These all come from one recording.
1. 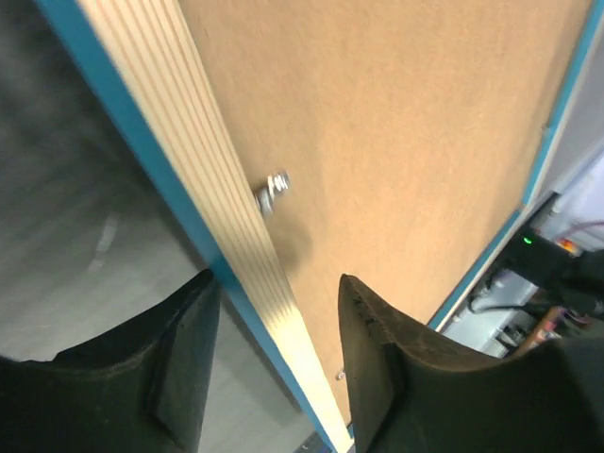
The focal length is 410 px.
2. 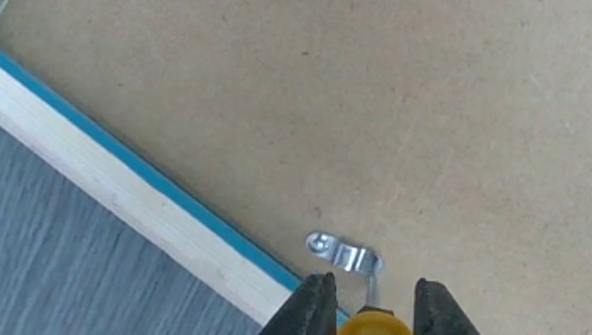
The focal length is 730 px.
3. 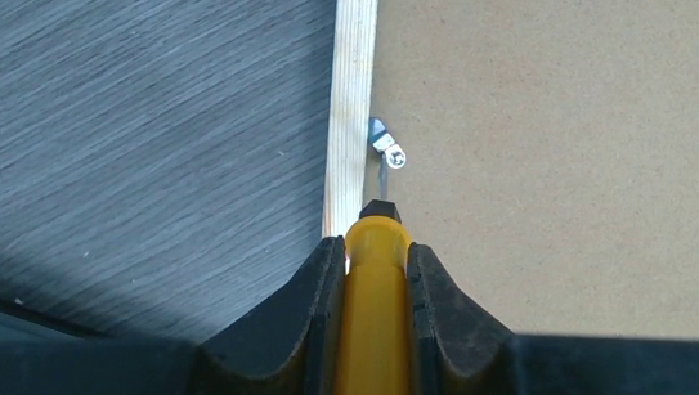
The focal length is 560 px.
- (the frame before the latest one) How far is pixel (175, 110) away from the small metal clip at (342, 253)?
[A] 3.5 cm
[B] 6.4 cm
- [B] 6.4 cm
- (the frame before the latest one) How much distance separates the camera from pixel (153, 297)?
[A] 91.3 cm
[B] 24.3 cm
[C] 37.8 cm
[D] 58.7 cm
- [B] 24.3 cm
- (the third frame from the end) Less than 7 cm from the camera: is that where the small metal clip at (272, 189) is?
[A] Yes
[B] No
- [B] No
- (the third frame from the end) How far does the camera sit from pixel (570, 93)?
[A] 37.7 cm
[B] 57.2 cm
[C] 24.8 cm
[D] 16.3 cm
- [A] 37.7 cm
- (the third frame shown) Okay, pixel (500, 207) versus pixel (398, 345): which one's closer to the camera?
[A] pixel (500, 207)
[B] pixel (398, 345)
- [B] pixel (398, 345)
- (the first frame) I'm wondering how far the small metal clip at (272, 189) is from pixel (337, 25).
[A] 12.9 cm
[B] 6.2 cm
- [B] 6.2 cm
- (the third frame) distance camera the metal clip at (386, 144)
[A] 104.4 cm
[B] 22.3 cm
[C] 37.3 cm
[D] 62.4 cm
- [B] 22.3 cm
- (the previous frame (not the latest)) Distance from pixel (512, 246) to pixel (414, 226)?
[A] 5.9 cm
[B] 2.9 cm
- [B] 2.9 cm
